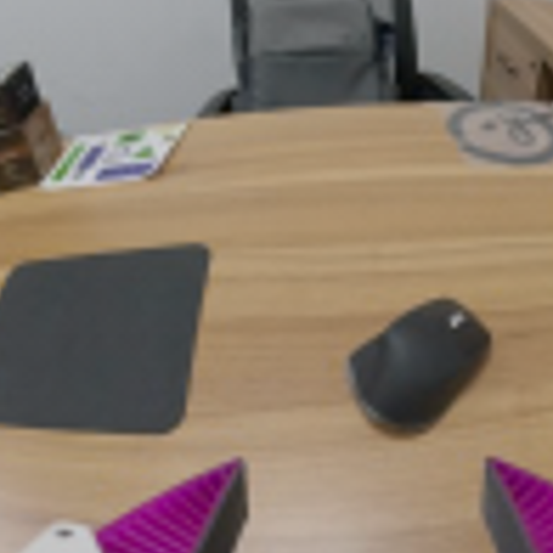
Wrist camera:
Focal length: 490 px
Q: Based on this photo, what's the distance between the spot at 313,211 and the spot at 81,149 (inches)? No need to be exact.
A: Around 16 in
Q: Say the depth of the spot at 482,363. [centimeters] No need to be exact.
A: Around 36 cm
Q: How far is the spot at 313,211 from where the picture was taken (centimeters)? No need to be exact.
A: Around 52 cm
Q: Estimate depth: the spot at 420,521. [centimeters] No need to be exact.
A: Around 28 cm
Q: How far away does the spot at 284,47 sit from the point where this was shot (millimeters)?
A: Around 975 mm
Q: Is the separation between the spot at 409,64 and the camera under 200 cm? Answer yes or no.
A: Yes
